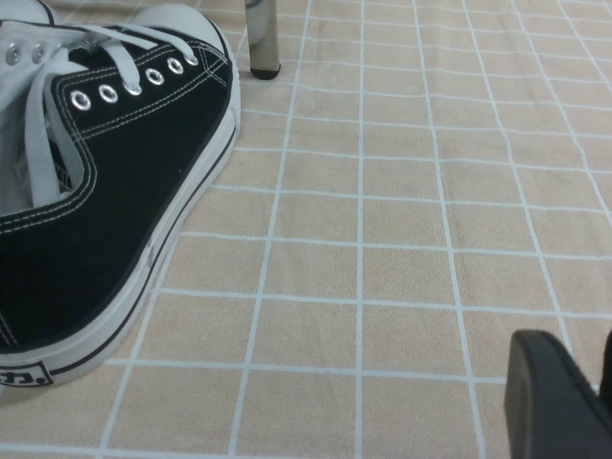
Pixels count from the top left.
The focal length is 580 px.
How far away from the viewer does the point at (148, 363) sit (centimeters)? Approximately 26.6 cm
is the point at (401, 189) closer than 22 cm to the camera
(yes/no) No
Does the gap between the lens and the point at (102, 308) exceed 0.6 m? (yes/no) No
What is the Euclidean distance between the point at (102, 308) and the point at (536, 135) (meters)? Approximately 0.301 m
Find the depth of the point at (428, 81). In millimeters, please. Approximately 454 mm
